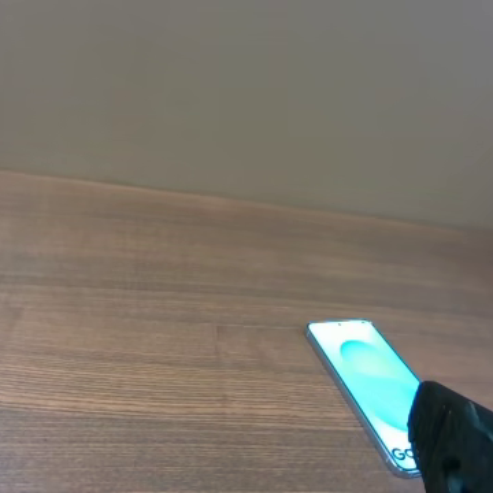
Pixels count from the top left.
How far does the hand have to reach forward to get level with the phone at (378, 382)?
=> 19.7 cm
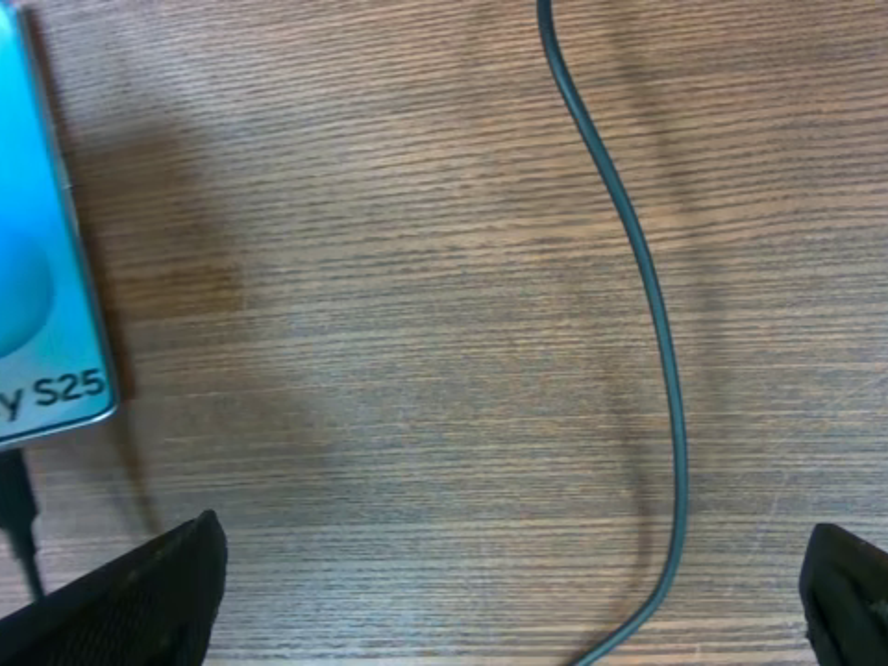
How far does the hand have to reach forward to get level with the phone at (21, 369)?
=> 9.9 cm
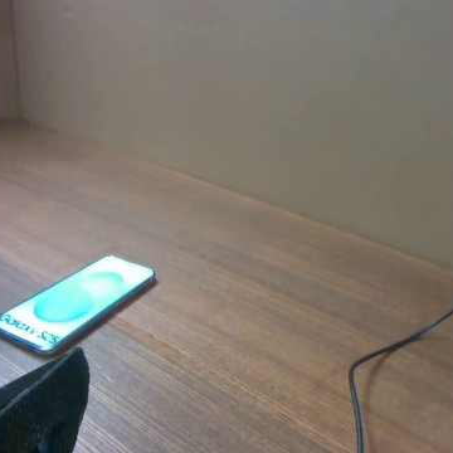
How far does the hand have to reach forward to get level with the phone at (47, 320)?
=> 21.5 cm
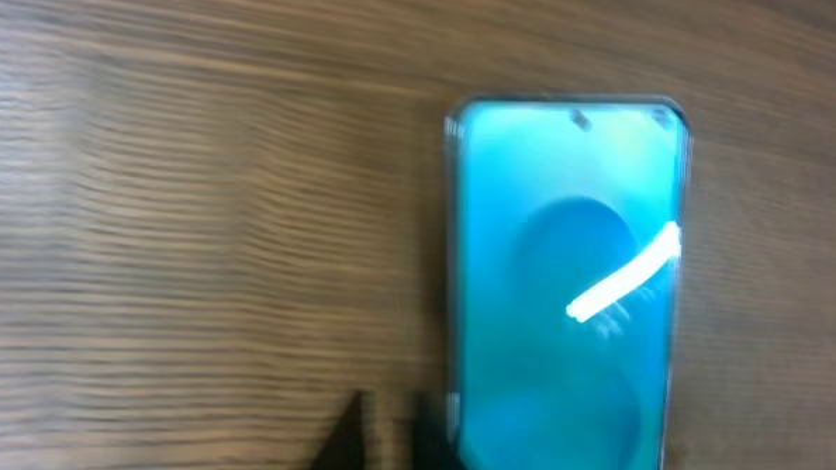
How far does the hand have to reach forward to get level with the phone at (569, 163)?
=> 4.7 cm
